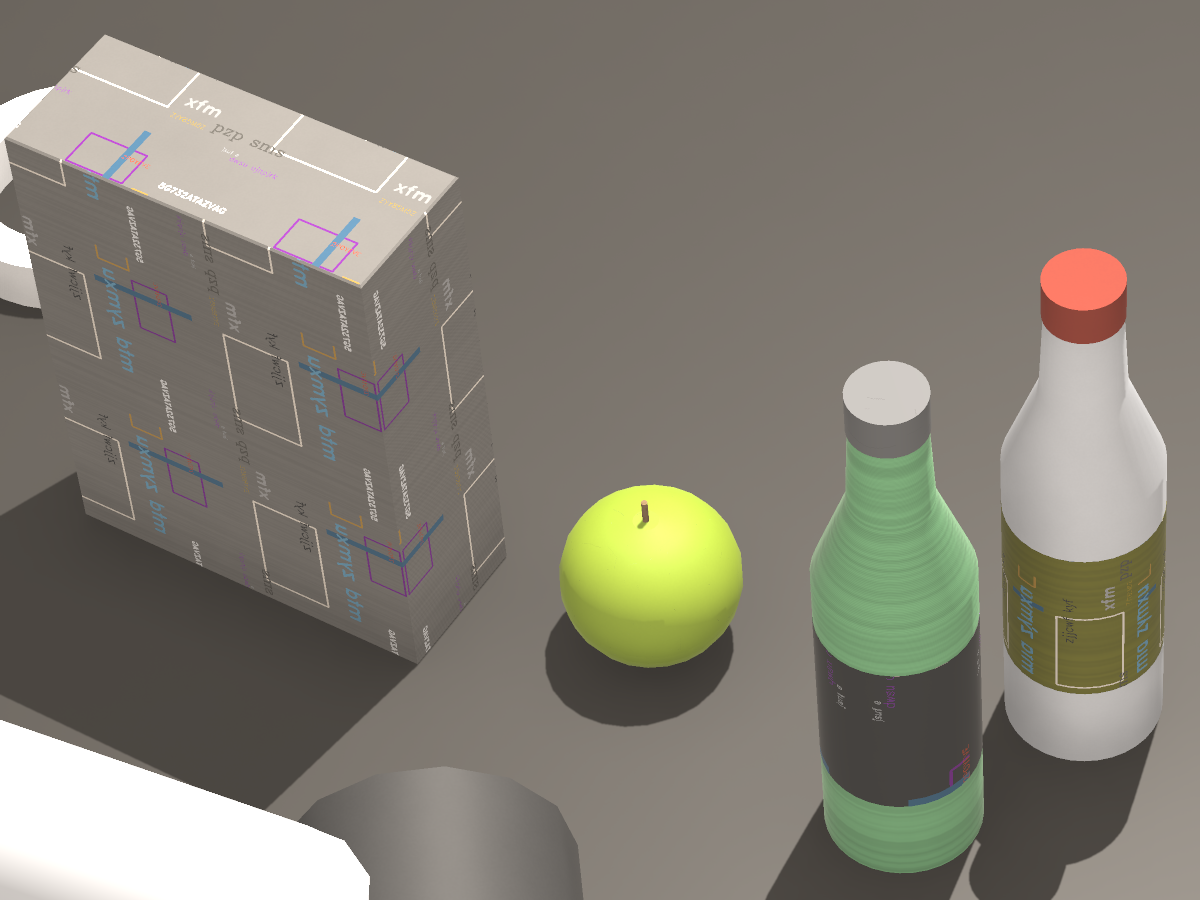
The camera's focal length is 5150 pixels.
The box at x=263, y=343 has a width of twenty centimetres.
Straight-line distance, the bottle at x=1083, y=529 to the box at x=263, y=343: thirty-one centimetres.
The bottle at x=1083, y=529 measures six centimetres across.
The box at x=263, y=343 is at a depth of one hundred ninety centimetres.
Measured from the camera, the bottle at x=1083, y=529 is one hundred eighty-four centimetres away.
